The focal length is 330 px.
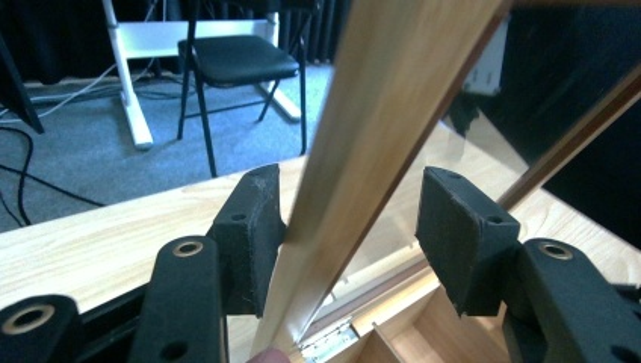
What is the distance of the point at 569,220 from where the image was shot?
45.9 centimetres

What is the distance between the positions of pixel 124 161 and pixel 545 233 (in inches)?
54.92

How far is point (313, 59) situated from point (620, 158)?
5.973 ft

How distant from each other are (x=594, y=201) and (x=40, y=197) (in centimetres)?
179.1

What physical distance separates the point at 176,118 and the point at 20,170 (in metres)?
0.62

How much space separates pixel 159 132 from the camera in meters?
1.48

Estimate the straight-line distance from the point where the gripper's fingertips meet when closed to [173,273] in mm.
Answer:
65

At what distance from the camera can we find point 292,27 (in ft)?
6.42

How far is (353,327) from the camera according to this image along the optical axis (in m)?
0.22

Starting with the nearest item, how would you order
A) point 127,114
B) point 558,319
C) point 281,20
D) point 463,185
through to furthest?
point 558,319 < point 463,185 < point 127,114 < point 281,20

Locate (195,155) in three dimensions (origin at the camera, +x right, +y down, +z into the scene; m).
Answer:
(-0.530, -0.114, 1.391)

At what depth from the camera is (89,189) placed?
3.820ft

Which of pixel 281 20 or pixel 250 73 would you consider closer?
pixel 250 73

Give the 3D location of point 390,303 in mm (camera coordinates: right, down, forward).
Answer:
(50, 87, 235)

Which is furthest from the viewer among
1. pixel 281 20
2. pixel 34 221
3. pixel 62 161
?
pixel 281 20

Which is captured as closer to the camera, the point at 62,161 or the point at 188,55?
the point at 188,55

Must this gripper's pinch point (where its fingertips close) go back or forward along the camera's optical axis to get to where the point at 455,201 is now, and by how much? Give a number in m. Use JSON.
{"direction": "back", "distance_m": 0.031}

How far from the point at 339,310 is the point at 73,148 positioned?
1.50 m

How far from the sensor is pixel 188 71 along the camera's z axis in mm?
1157

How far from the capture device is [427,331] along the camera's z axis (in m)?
0.28

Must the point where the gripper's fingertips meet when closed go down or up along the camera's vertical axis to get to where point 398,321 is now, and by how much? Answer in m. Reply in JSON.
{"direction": "down", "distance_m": 0.099}

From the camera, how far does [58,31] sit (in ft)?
5.02

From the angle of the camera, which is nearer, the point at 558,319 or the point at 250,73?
the point at 558,319

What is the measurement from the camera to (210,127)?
1.55m

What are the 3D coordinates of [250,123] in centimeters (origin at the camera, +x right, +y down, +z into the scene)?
(-34.7, -28.8, 161.7)

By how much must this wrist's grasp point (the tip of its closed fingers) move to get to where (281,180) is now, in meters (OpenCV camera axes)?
(-0.061, -0.009, 0.321)

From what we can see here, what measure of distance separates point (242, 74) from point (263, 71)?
78mm
